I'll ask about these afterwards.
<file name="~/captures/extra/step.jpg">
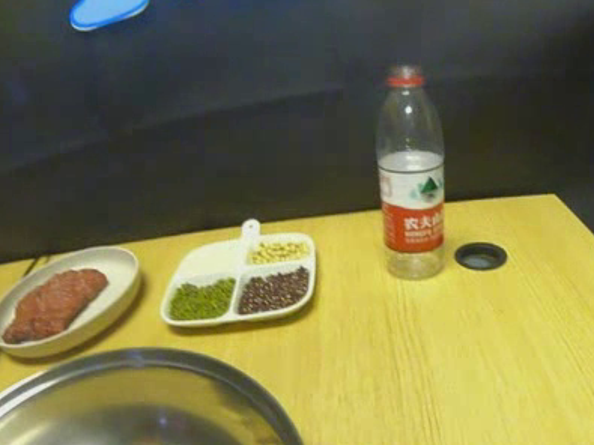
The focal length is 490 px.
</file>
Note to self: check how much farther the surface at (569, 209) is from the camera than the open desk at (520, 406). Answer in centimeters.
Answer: approx. 26.5 centimeters
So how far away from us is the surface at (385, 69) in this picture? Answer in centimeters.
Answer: approx. 55.5 centimeters
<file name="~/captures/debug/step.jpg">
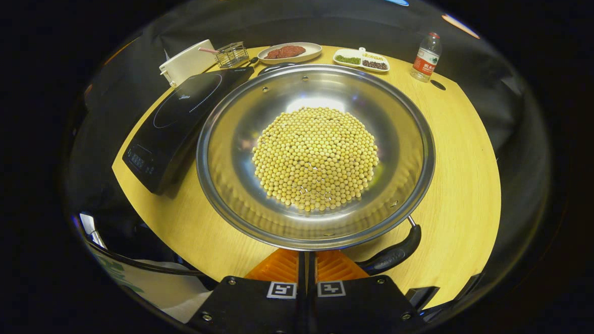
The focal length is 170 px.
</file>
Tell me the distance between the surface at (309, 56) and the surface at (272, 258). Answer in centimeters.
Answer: approx. 49.5 centimeters
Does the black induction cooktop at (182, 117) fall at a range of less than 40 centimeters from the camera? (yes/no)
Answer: yes
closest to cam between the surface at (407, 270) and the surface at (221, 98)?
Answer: the surface at (407, 270)
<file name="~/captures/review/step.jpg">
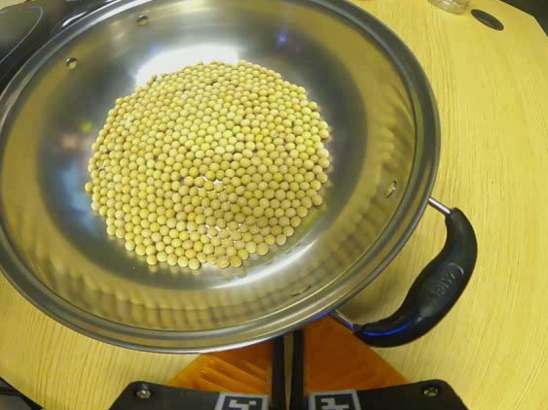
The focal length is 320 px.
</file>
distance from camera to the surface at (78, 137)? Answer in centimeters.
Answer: approx. 18.5 centimeters
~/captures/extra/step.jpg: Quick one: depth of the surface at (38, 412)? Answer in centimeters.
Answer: approx. 30.6 centimeters
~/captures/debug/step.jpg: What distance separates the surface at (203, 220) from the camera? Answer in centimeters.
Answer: approx. 20.0 centimeters
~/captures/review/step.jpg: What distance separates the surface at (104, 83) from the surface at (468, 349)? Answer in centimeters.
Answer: approx. 34.0 centimeters
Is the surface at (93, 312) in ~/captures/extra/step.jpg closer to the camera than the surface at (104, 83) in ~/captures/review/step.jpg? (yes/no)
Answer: no
